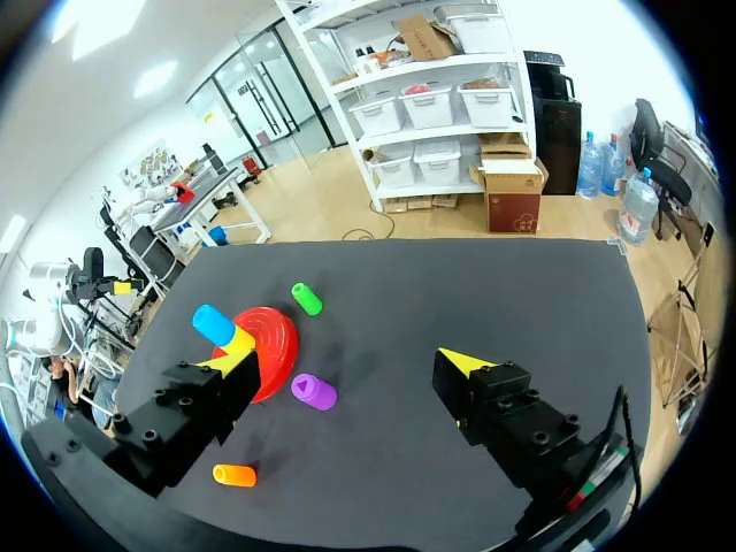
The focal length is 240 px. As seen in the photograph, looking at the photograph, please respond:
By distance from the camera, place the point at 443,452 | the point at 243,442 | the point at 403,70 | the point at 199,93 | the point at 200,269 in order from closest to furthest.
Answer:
1. the point at 443,452
2. the point at 243,442
3. the point at 200,269
4. the point at 403,70
5. the point at 199,93

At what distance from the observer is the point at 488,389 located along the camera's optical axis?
0.207ft

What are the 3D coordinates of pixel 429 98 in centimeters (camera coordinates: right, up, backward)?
(42.7, 97.4, -109.2)

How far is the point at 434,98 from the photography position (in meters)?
1.081

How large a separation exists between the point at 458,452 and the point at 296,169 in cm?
365.8

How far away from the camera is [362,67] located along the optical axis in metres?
1.132

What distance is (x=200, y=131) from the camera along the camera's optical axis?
362.5cm

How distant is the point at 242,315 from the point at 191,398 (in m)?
0.381

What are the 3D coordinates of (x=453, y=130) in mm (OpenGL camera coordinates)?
(577, 807, -1170)

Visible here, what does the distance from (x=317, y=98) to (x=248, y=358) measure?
4301 mm

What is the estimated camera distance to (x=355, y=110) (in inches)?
51.25

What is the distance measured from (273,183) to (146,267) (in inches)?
87.50

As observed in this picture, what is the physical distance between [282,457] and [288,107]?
14.778 feet

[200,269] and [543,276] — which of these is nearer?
[543,276]

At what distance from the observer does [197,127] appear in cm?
353.5

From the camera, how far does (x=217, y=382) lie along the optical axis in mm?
71

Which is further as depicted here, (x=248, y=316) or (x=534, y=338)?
(x=248, y=316)

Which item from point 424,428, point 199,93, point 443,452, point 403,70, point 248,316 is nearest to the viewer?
point 443,452

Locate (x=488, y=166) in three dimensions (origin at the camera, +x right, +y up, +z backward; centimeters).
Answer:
(74.0, 57.0, -111.8)

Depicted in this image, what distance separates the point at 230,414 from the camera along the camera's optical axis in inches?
2.91

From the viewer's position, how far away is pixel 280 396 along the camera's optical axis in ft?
0.988

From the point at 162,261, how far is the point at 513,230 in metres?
2.621

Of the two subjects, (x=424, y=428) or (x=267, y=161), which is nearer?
(x=424, y=428)
